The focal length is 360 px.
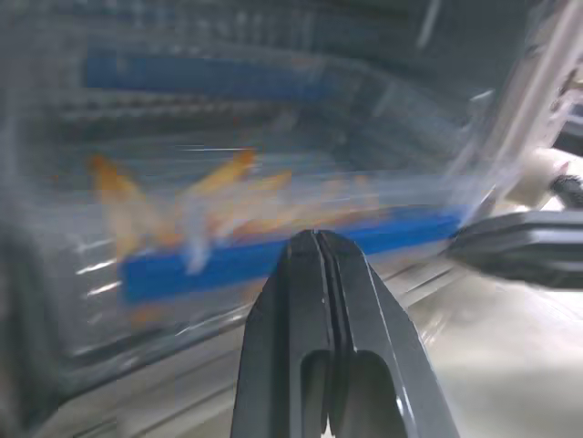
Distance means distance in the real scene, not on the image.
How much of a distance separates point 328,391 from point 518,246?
0.370ft

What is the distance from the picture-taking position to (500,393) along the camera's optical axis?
194mm

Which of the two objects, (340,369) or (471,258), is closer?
(340,369)

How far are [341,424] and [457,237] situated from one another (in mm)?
117

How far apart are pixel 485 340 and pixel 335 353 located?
204 millimetres

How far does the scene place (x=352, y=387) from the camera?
0.203ft

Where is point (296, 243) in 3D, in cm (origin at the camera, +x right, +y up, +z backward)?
(0.1, -0.5, -8.5)

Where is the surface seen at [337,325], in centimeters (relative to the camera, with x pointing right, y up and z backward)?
(0.8, -1.9, -6.4)

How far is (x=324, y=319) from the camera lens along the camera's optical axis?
0.07 meters

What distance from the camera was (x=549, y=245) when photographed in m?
0.13

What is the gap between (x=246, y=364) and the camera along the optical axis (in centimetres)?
6.0

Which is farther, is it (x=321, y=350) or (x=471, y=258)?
(x=471, y=258)

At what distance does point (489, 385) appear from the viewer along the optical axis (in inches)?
7.76

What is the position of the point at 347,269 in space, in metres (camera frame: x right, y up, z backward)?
(0.012, -0.010, -0.076)

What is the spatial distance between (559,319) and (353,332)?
0.857 ft

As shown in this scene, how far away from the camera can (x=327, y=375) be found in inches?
2.42

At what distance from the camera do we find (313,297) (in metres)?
0.07

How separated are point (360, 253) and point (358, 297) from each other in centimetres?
1.7

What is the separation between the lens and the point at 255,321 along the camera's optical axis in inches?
2.70
